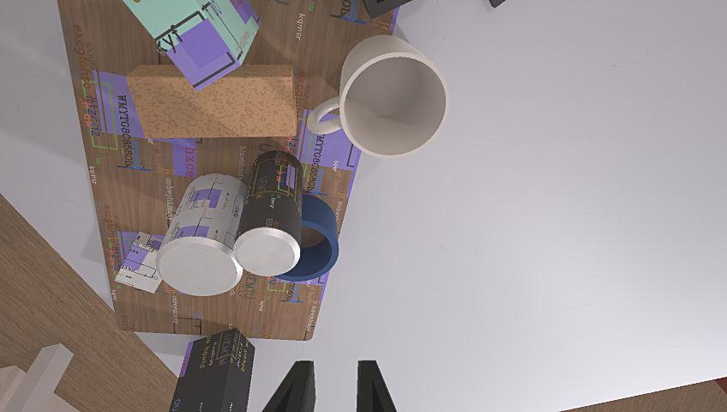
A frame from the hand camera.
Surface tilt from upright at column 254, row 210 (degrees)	0°
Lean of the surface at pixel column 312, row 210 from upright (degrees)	0°
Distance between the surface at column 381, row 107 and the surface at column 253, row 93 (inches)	4.8 in
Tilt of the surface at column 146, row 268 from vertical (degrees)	90°
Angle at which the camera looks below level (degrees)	53°
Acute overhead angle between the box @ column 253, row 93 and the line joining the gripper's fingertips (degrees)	3°
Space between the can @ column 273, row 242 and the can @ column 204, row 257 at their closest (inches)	0.4 in
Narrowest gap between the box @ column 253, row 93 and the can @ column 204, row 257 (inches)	2.2 in
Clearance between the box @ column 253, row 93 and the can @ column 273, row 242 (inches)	1.1 in
